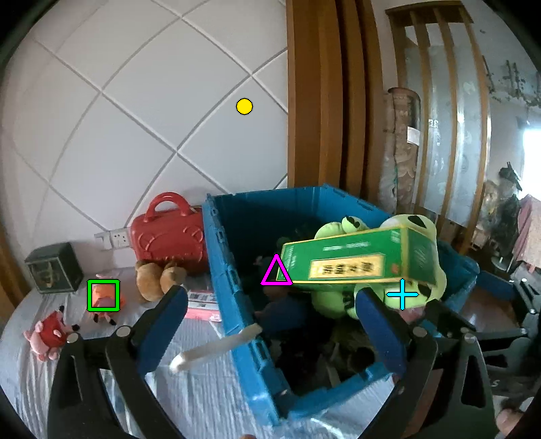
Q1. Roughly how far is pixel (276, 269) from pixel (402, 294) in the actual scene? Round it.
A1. 16 inches.

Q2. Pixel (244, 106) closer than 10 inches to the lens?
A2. No.

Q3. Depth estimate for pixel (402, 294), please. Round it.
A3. 8 inches.

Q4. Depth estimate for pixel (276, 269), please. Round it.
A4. 23 inches.

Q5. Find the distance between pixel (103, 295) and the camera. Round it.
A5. 18 inches.

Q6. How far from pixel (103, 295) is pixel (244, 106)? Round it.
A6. 32 inches.

